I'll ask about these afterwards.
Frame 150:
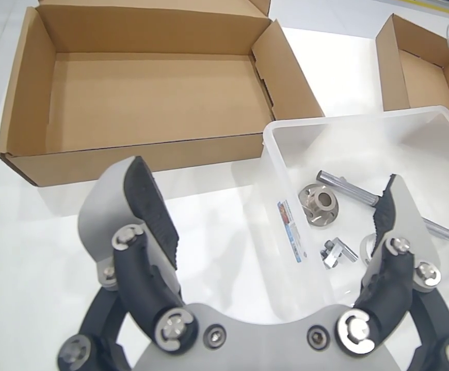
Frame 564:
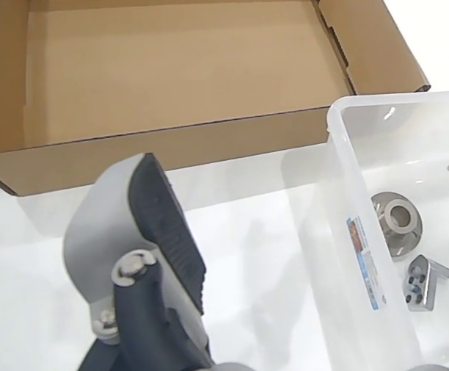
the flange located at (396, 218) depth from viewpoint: 273mm
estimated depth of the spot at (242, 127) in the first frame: 349mm
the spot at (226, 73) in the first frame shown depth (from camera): 389mm
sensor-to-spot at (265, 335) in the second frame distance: 253mm
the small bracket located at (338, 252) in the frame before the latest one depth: 293mm
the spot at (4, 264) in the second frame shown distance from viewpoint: 277mm
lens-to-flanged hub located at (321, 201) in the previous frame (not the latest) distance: 310mm
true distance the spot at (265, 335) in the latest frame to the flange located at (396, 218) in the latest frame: 139mm
